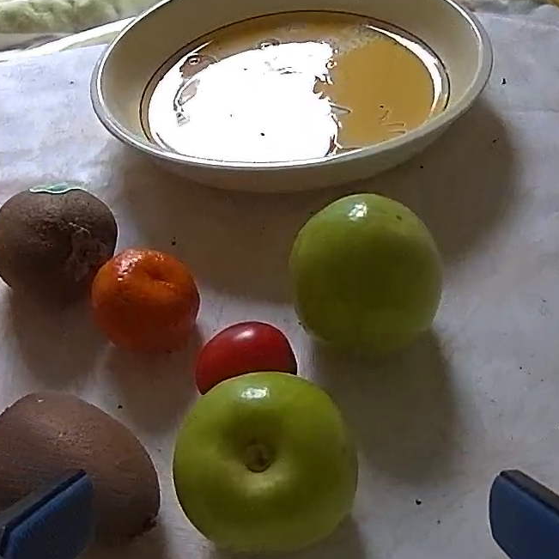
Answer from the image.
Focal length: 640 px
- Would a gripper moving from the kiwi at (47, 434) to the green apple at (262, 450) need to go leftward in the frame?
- No.
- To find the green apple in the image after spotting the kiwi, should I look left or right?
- Right.
